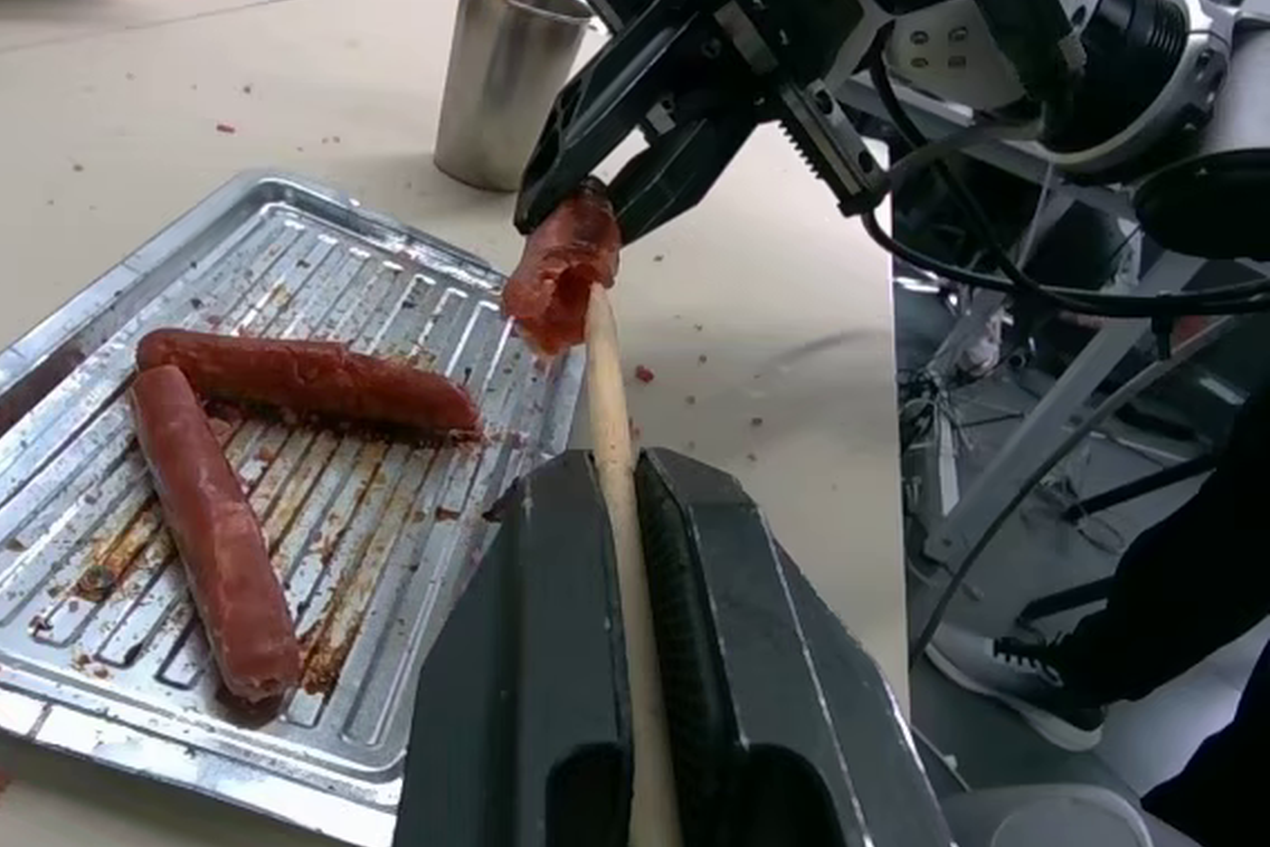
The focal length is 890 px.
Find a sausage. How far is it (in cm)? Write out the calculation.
Pixel: (238, 595)
Endpoints: (178, 544), (254, 517)
Span in the image = sqrt((254 - 178)^2 + (544 - 517)^2) = 81 px
Actual span: about 1.6 cm
Depth = focal length * actual span / span in the image = 890 * 1.6 / 81 = 17.6 cm
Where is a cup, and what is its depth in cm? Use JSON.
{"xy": [513, 48], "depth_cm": 38.3}
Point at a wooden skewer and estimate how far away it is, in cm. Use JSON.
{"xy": [656, 841], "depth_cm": 6.7}
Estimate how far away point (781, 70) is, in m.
0.212
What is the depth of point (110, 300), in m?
0.249
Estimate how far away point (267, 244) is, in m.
0.309
